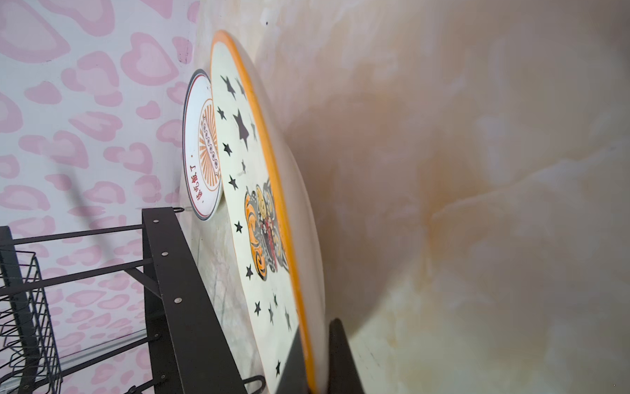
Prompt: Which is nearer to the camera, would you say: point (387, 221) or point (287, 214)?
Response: Looking at point (387, 221) and point (287, 214), the camera sits closer to point (287, 214).

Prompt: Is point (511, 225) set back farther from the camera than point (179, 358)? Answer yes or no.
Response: no

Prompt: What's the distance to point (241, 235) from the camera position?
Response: The camera is separated from point (241, 235) by 18.0 cm.

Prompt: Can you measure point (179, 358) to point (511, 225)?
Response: From point (179, 358) to point (511, 225) it is 29.1 cm.

